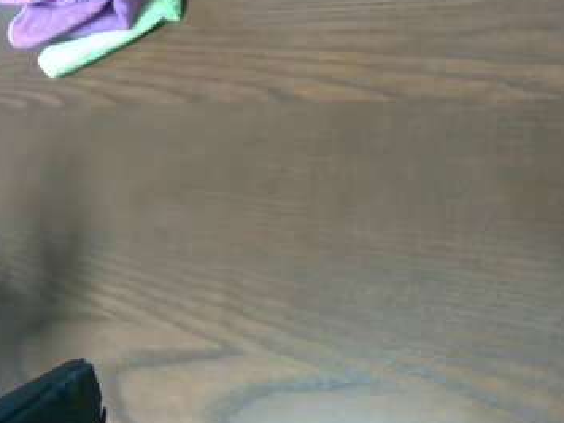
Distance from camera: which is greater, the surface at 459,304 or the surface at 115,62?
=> the surface at 115,62
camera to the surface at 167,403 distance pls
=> about 332 millimeters
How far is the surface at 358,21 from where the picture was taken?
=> about 379 millimeters
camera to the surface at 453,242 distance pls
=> about 279 millimeters
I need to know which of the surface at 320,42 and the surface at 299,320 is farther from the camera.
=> the surface at 320,42
